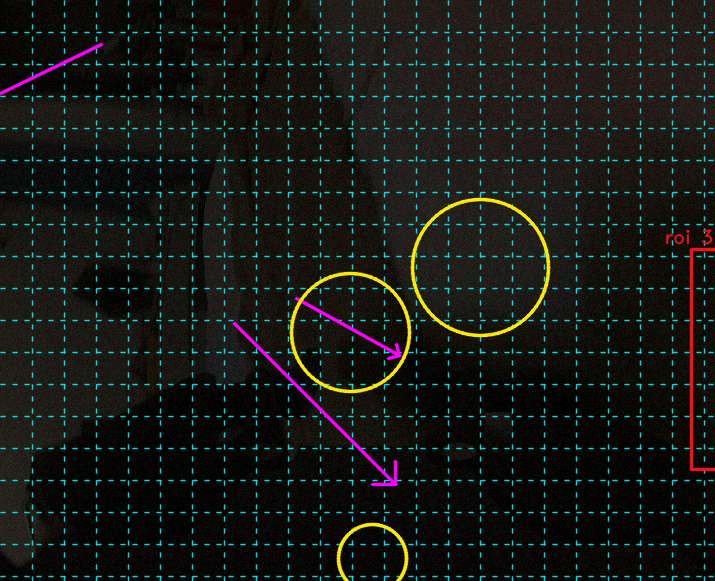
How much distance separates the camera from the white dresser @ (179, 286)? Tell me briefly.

129.1 centimetres or so.

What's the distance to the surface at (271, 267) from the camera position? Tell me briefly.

Around 26.2 centimetres.

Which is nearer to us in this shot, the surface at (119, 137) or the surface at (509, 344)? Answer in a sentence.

The surface at (509, 344) is the nearer one.

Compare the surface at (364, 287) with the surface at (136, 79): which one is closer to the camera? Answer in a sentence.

The surface at (364, 287) is closest.

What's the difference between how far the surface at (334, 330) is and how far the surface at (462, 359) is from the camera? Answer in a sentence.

The surface at (334, 330) sits 5.1 centimetres further back.

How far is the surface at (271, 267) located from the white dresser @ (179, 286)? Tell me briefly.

Approximately 126.0 centimetres.

